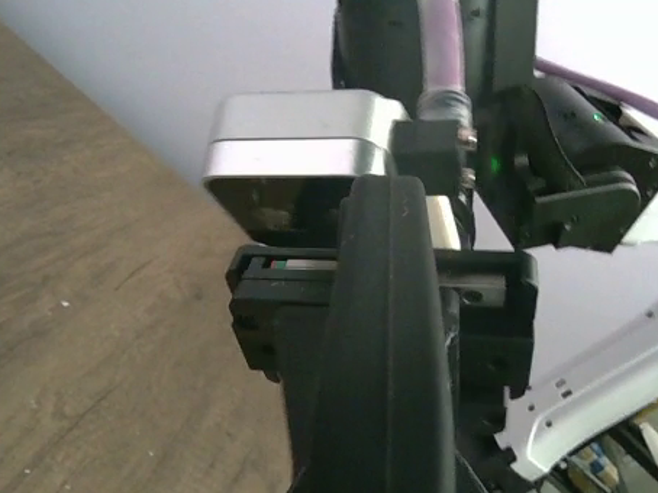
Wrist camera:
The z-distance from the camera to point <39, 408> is 15.0 inches.
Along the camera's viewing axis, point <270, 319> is 7.1 inches out.
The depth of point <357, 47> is 8.0 inches.
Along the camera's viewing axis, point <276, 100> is 5.3 inches out.
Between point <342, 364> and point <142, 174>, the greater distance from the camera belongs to point <142, 174>.
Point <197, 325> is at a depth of 21.4 inches.
